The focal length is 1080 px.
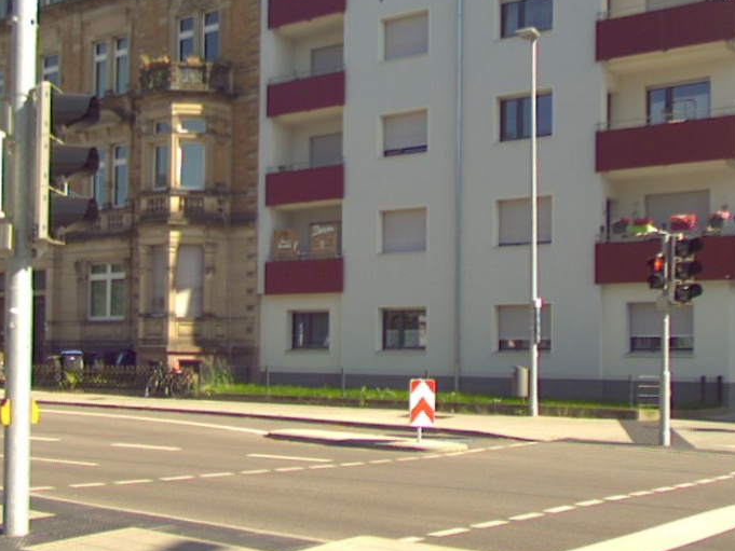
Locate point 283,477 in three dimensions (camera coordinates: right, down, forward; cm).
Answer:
(-101, 233, 1269)

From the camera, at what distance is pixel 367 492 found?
37.2 ft

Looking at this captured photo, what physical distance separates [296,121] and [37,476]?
74.9ft

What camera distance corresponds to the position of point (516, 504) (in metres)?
10.6

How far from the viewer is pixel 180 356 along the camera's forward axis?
33236 millimetres

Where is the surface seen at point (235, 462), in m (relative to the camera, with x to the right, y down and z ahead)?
(-1.85, 2.55, 14.87)

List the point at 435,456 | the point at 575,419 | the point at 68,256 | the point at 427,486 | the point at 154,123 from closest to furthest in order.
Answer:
the point at 427,486 → the point at 435,456 → the point at 575,419 → the point at 154,123 → the point at 68,256

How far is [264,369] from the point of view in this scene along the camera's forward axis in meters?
33.7

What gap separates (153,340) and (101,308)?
5.92m

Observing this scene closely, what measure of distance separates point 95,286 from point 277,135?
962cm

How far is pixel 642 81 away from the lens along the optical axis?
29.0 m

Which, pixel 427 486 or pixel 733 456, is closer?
pixel 427 486

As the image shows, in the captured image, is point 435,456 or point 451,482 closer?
point 451,482

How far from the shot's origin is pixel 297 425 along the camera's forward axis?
965 inches

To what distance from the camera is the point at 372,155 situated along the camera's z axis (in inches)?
1256

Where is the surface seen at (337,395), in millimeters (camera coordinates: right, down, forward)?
(-870, 3149, 29202)

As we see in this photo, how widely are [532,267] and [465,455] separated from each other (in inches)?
347

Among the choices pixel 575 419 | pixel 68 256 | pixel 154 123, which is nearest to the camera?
pixel 575 419

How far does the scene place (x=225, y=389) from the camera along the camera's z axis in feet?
106

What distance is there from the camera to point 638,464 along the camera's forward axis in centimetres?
1584

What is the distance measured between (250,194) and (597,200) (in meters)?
11.2

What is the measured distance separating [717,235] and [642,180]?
3017 mm

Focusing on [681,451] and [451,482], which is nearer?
[451,482]
